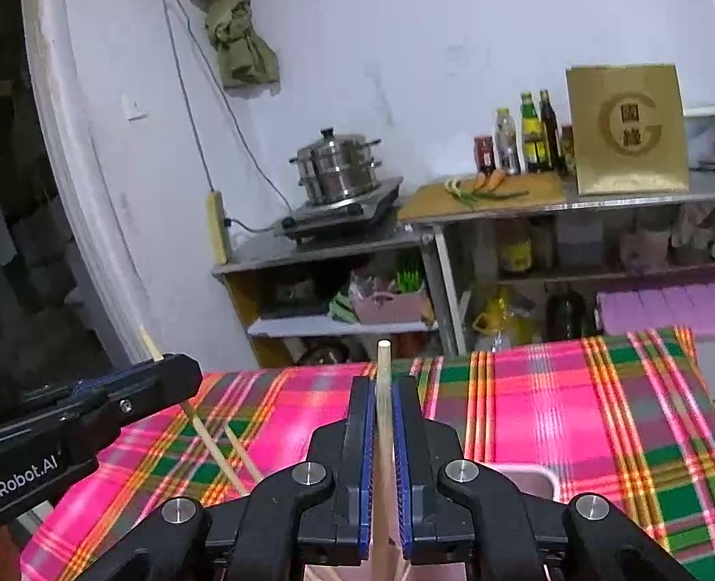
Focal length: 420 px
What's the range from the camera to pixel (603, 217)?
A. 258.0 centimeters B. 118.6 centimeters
B

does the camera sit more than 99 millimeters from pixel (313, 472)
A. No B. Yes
A

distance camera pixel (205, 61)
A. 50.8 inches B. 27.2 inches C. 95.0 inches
A

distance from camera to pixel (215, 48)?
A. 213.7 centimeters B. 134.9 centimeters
B

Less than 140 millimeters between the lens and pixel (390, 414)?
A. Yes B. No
A

